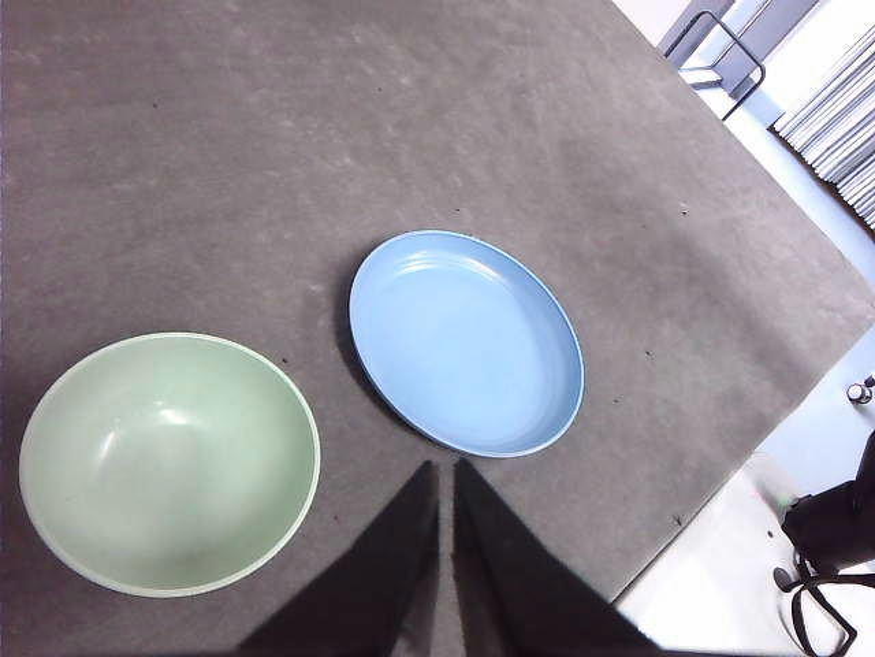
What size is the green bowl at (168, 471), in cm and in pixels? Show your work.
Physical size ≈ 13.6 cm
Opposite edges: (169, 333), (169, 596)
Size in the image = 596 - 333 = 263 px
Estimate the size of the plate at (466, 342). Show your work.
Physical size ≈ 19.7 cm
Opposite edges: (373, 251), (558, 436)
Size in the image = √((558 - 373)² + (436 - 251)²) = 262 px
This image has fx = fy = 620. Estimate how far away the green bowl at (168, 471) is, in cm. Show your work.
Distance = focal length × physical size / size in the image = 620 × 13.6 / 263 = 32.1 cm
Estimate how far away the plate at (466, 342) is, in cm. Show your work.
Distance = focal length × physical size / size in the image = 620 × 19.7 / 262 = 46.6 cm
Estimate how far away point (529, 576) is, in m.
0.079
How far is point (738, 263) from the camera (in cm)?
75.4
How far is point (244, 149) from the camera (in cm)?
50.6
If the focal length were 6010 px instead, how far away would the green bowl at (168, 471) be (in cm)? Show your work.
Distance = focal length × physical size / size in the image = 6010 × 13.6 / 263 = 310.8 cm
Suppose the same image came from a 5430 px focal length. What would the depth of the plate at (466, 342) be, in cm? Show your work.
Distance = focal length × physical size / size in the image = 5430 × 19.7 / 262 = 408.3 cm
